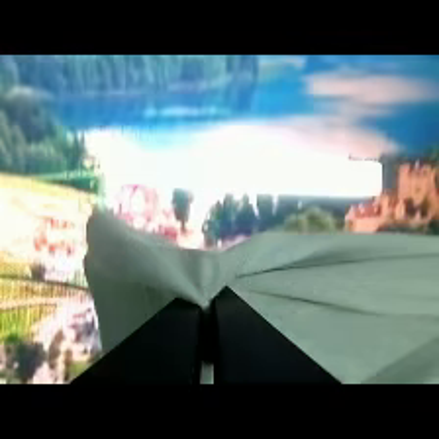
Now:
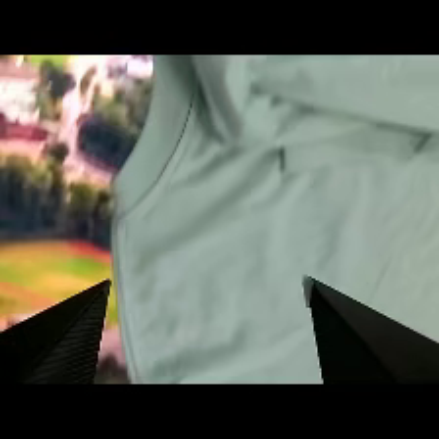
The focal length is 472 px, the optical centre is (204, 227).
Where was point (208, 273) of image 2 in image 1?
out of view
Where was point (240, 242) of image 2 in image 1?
out of view
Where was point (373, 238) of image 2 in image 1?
out of view
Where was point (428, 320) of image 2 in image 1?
out of view
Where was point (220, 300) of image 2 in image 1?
out of view
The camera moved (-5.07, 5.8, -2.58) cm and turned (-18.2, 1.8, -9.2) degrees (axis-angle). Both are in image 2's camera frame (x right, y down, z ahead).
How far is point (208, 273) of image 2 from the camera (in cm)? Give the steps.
In image 1: out of view, so can't triangulate
Depth ≈ 34.6 cm
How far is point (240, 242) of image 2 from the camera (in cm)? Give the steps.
In image 1: out of view, so can't triangulate
Depth ≈ 34.1 cm
